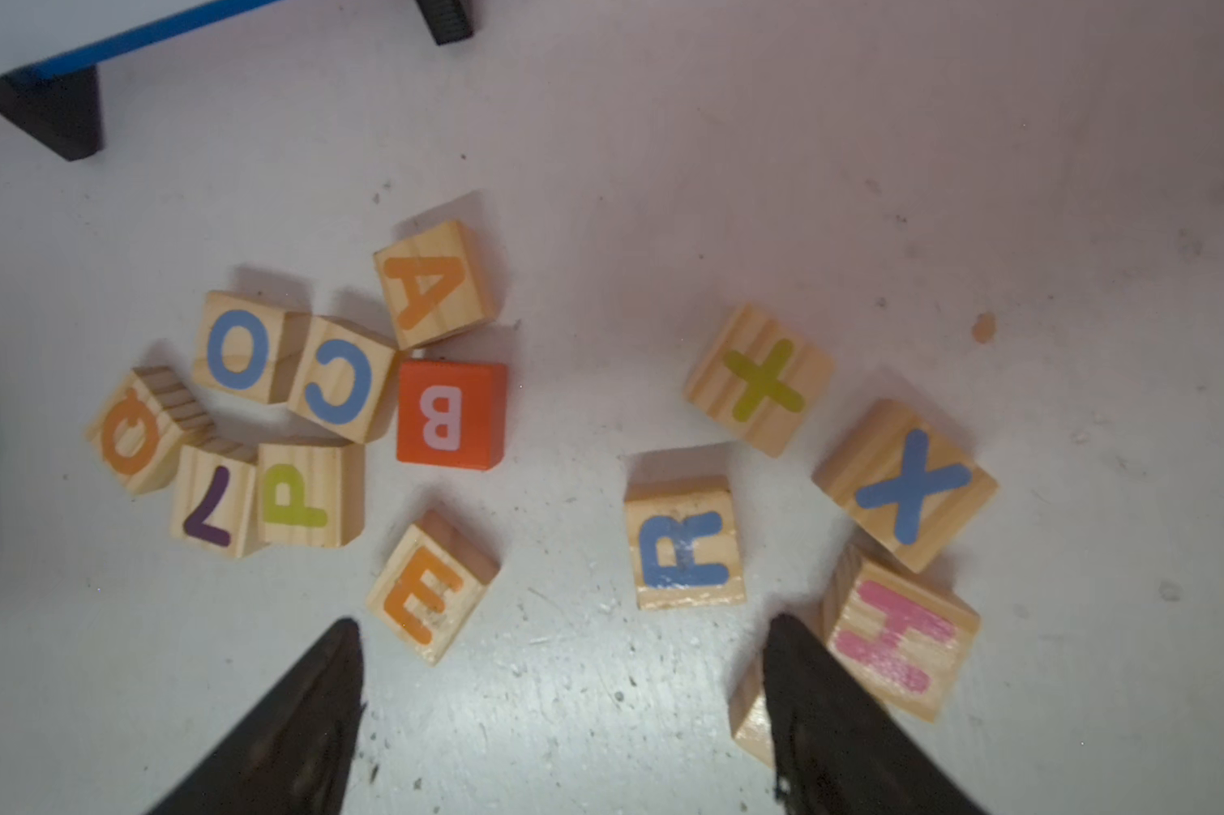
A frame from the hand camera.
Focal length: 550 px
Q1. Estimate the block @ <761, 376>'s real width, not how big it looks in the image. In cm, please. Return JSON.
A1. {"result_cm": 3.0}

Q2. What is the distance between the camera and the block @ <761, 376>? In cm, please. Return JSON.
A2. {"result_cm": 14.9}

